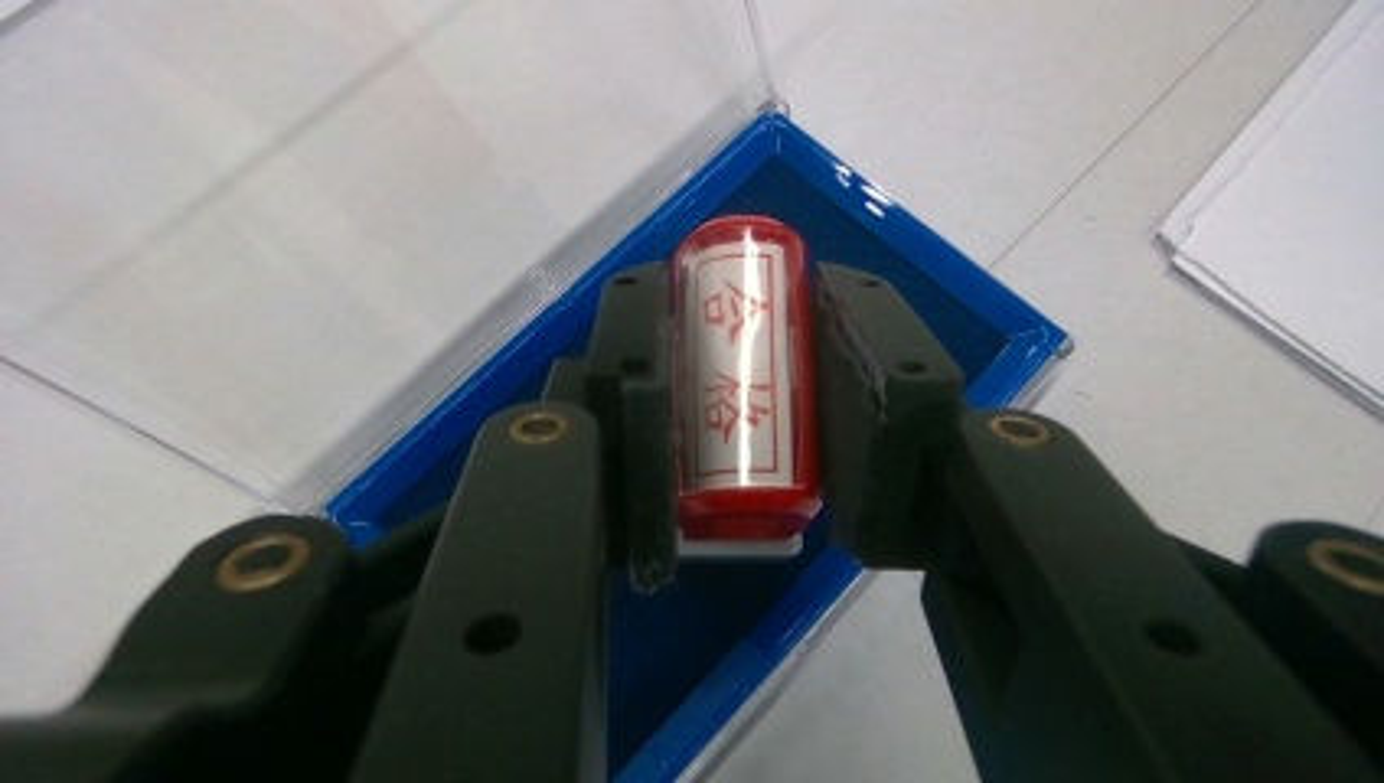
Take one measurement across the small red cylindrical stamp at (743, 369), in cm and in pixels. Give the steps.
Physical size ~ 4.8 cm
Edges: (736, 216), (751, 539)
Size in pixels = sqrt((751 - 736)**2 + (539 - 216)**2) = 323 px
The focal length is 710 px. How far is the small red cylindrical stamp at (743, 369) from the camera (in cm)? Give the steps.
Distance = focal length * physical size / size in pixels = 710 * 4.8 / 323 = 10.6 cm
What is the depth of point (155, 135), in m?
0.186
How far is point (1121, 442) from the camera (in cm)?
15.4
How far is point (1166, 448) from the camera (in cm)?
15.3
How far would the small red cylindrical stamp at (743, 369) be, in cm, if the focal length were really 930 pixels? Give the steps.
Distance = focal length * physical size / size in pixels = 930 * 4.8 / 323 = 13.8 cm
